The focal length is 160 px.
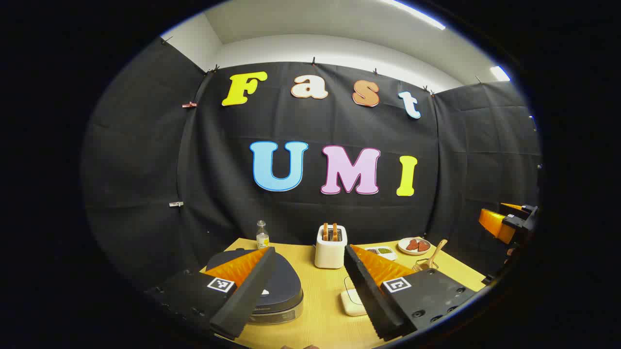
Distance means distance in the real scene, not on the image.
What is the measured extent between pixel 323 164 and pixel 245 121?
0.561 m

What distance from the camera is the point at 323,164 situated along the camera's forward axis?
840 millimetres

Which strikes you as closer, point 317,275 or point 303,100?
point 317,275

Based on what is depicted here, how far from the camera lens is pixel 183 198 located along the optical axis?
72.4 cm

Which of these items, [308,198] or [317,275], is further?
[308,198]

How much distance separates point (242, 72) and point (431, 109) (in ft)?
4.981

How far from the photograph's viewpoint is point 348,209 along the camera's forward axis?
2.727 ft

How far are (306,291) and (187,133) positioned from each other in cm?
117.2

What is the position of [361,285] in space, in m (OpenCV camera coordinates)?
(0.032, 0.077, 0.072)

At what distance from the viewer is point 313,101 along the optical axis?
33.47 inches

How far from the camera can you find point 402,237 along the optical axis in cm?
82.8

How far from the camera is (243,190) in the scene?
2.668ft

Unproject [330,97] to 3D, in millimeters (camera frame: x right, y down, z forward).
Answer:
(122, -581, 854)

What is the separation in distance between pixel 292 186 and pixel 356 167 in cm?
37.2

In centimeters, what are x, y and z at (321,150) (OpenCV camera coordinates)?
(5.9, -16.9, 84.3)

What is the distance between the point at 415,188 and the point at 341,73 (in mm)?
1028

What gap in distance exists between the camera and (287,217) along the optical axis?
2.690 feet

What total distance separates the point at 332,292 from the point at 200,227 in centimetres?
87.5

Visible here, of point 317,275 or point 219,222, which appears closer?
point 317,275

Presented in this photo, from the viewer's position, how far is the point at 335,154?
2.772 feet

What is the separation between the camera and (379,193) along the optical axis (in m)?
0.840
